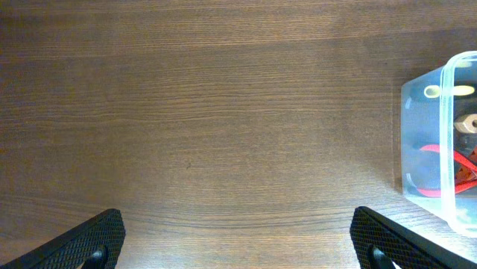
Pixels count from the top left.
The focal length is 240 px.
> gripper to the container at (440, 96): go left or go right?
[A] left [B] right
[B] right
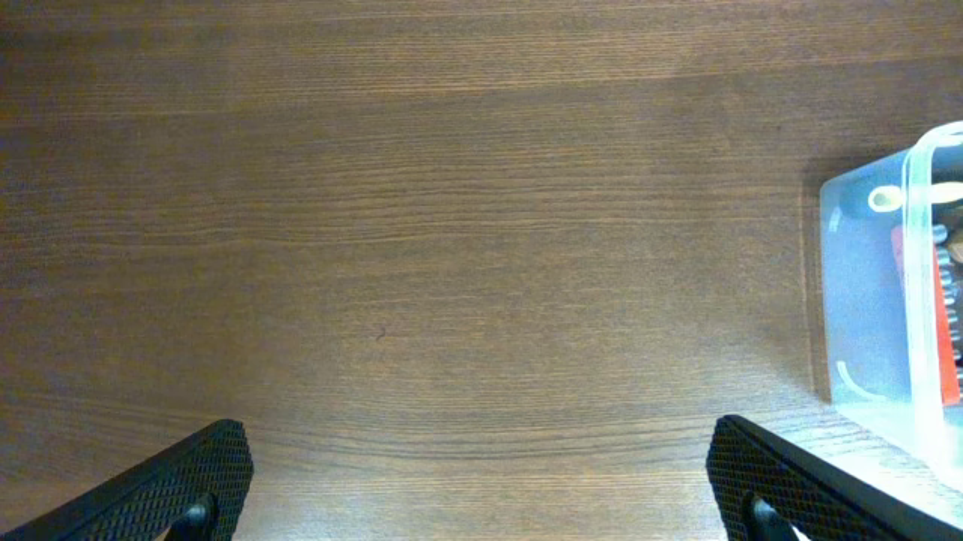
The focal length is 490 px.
> gripper to the container at (880, 290): go left or go right?
[A] left [B] right
[B] right
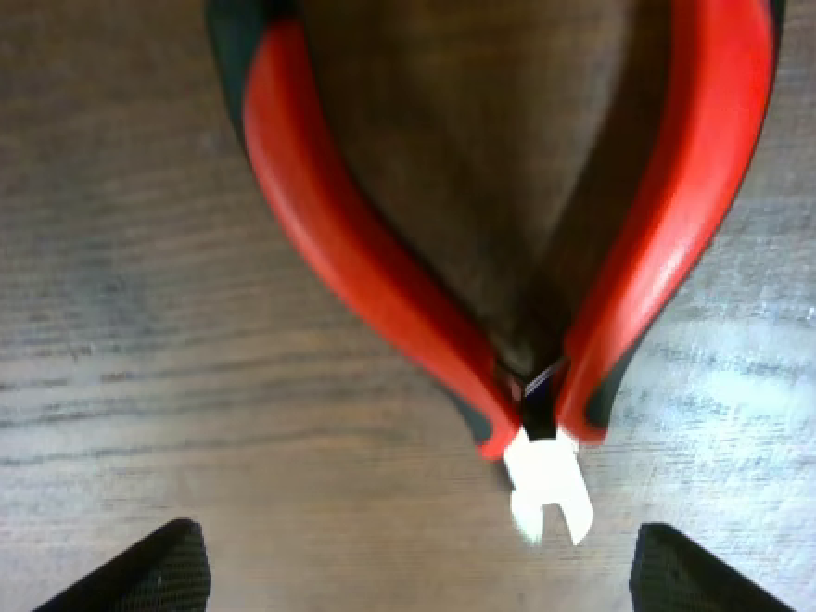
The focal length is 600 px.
> gripper to the pliers at (531, 418): go left or go right?
[A] right [B] left
[A] right
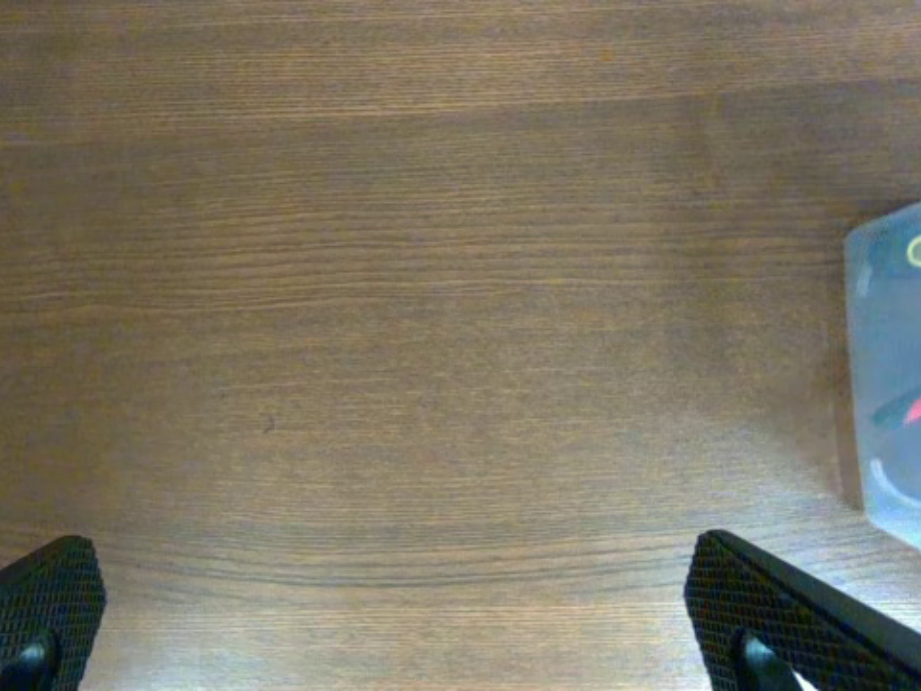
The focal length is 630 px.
> gripper to the container at (902, 423): go left or go right?
[A] left [B] right
[B] right
